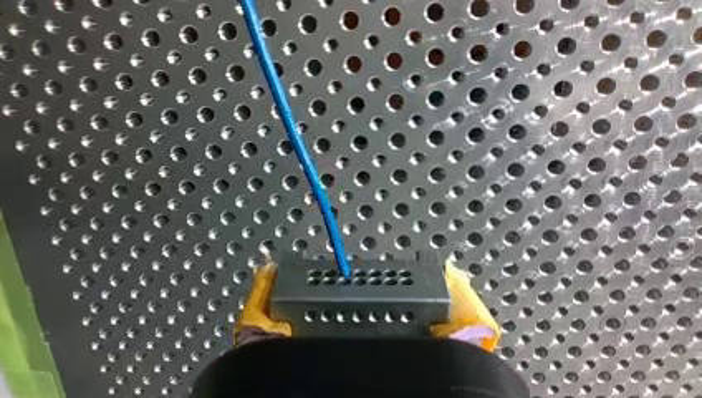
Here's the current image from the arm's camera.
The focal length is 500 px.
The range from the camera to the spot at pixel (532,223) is 0.28 metres.
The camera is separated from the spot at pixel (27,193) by 0.30 metres.
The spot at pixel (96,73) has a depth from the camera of 0.26 metres.
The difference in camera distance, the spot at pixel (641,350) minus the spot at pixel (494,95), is 0.06 metres.
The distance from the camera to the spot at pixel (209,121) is 0.27 metres.
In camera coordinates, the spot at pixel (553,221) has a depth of 0.27 metres.
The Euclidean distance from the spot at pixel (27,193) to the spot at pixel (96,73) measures 0.09 metres.
